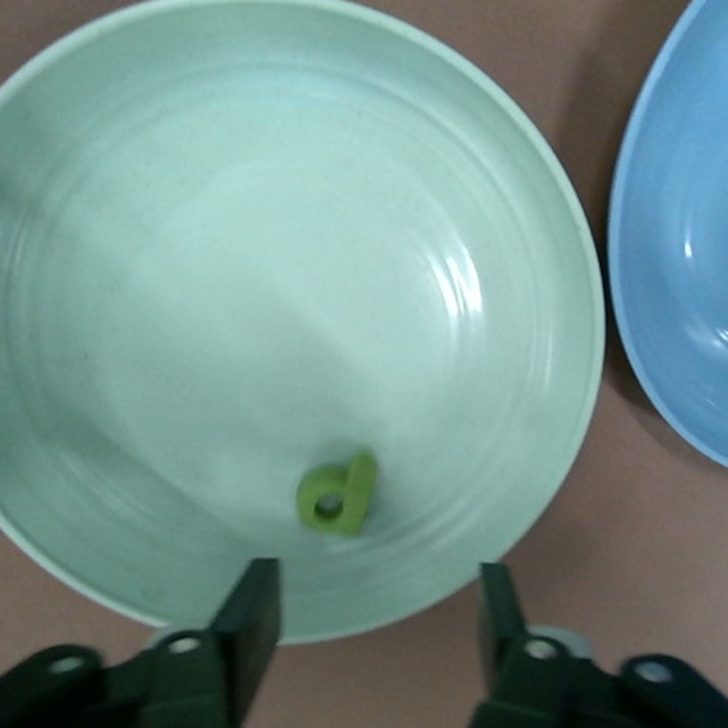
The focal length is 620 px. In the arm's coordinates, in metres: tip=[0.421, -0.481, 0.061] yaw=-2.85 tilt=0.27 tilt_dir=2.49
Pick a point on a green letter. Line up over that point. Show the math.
Green letter: pixel (337, 497)
Going straight down, the gripper lands at: (361, 509)
Gap right in the image ≈ -0.008 m
Gap up in the image ≈ 0.004 m
Image right, in the arm's axes = (cos(yaw), sin(yaw)) = (cos(-2.85), sin(-2.85)) = (-0.958, -0.287)
Image up, in the arm's axes = (-sin(yaw), cos(yaw)) = (0.287, -0.958)
Move = gap right × image right + gap up × image up = -0.008 × (-0.958, -0.287) + 0.004 × (0.287, -0.958) = (0.009, -0.002) m
Target = tip + move = (0.421, -0.481) + (0.009, -0.002) = (0.430, -0.483) m
Length of the move = √(0.009² + (-0.002)²) = 0.009 m
Lined up before moving (within 0.02 m)? 0.009 < 0.02, so yes
